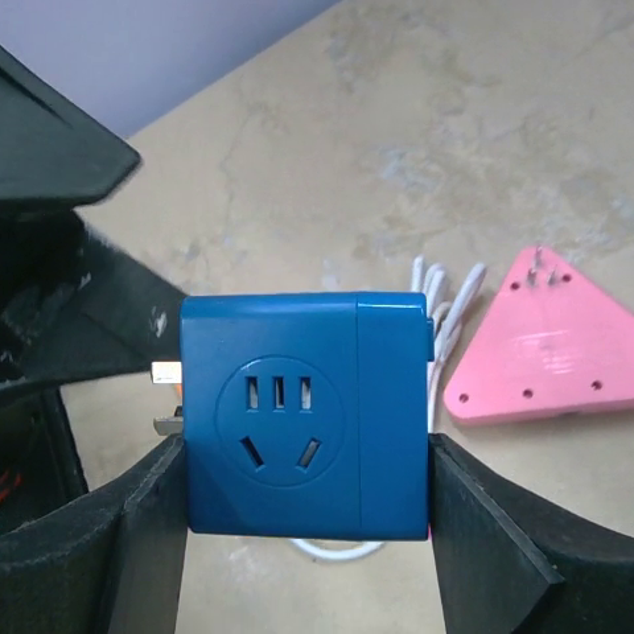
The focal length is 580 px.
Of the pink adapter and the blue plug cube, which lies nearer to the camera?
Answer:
the blue plug cube
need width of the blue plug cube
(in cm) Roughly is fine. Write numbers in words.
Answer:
six centimetres
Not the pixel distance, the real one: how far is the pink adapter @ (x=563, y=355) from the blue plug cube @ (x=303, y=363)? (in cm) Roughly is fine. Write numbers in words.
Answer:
twenty-nine centimetres
